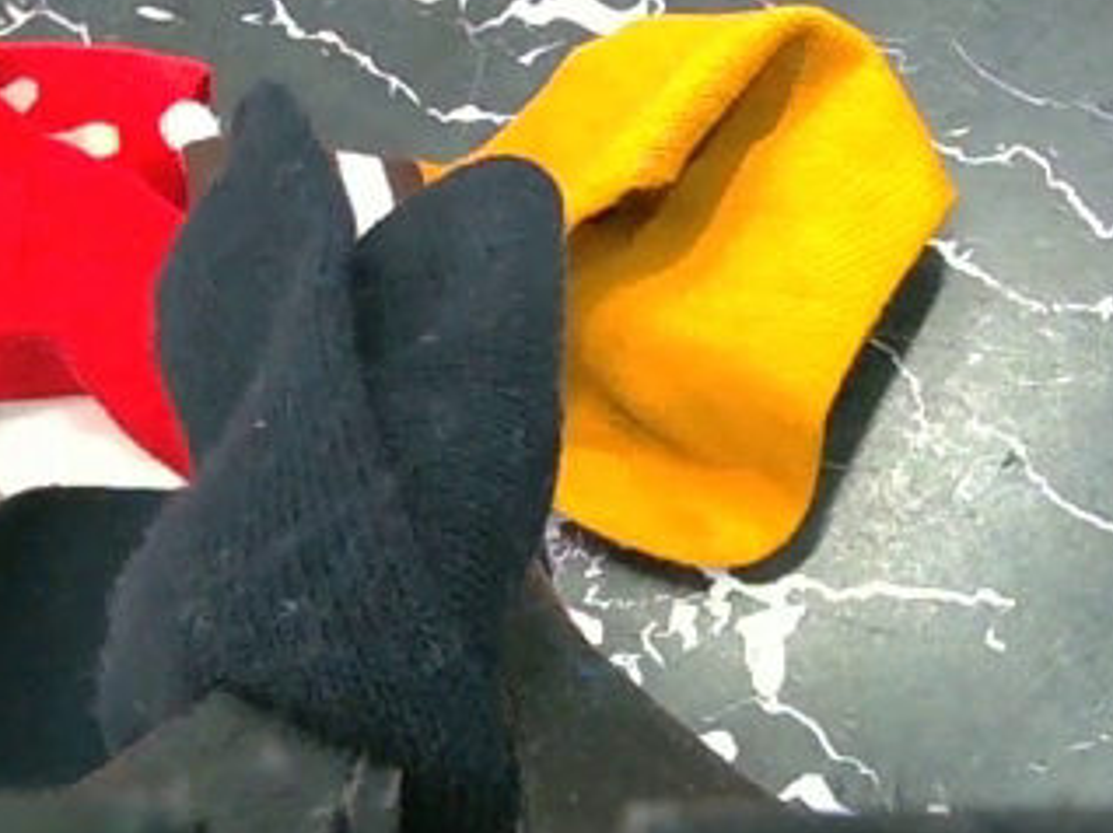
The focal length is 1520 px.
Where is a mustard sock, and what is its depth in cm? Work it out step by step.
Location: (729, 141)
Edge pixels: (671, 16), (799, 525)
Size in pixels = √((799 - 671)² + (525 - 16)²) = 525 px
Real size ≈ 11.1 cm
Depth = focal length · real size / size in pixels = 1520 · 11.1 / 525 = 32.1 cm
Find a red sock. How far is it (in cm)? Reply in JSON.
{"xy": [19, 222], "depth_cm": 31.9}
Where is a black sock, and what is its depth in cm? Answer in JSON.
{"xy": [348, 607], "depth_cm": 9.4}
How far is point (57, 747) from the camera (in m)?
0.284
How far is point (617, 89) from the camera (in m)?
0.319
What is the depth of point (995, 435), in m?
0.307
